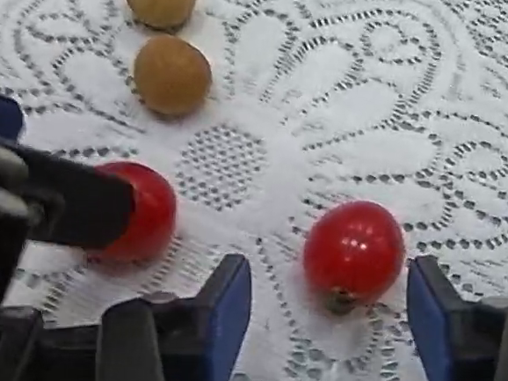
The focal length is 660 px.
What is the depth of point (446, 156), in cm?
24.1
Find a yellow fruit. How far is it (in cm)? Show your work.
Location: (172, 76)
Edges: (135, 59), (206, 95)
Size in pixels = √((206 - 135)² + (95 - 59)²) = 80 px
True size ≈ 2.8 cm
Depth = focal length · true size / size in pixels = 660 · 2.8 / 80 = 23.1 cm
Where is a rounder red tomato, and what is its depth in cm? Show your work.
Location: (352, 254)
Edges: (314, 292), (391, 215)
Size in pixels = √((391 - 314)² + (292 - 215)²) = 109 px
True size ≈ 3.1 cm
Depth = focal length · true size / size in pixels = 660 · 3.1 / 109 = 18.8 cm
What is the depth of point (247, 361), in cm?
17.8
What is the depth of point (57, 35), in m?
0.24
